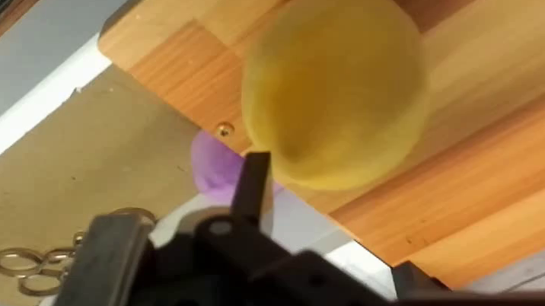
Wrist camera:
depth reading for the plushy @ (334, 87) (m): 0.16
measured depth of the surface at (355, 54) (m): 0.16
the surface at (501, 174) camera range (m): 0.26
measured distance the plushy @ (334, 87) to the surface at (504, 236) (m): 0.18
point-to-point distance the surface at (414, 240)–the surface at (355, 54) (m): 0.16
